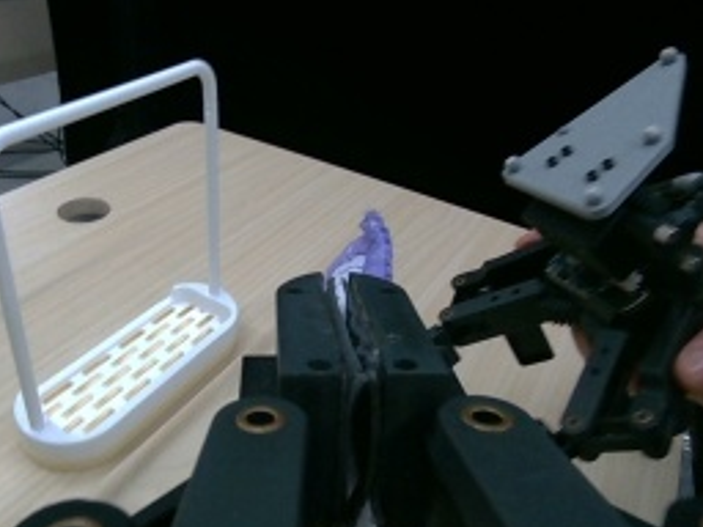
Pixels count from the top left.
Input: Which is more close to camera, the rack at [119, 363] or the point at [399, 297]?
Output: the point at [399, 297]
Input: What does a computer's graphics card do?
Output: It processes and produces the images shown on the screen.
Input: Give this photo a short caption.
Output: Robot grippers at work over a wooden table
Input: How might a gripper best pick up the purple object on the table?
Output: Close the jaws gently around its middle and lift it slowly.
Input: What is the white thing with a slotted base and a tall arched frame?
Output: A small rack
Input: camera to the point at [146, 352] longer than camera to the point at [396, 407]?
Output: yes
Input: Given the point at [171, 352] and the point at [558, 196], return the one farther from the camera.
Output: the point at [171, 352]
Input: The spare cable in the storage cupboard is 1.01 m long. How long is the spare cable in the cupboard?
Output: 1.01 m
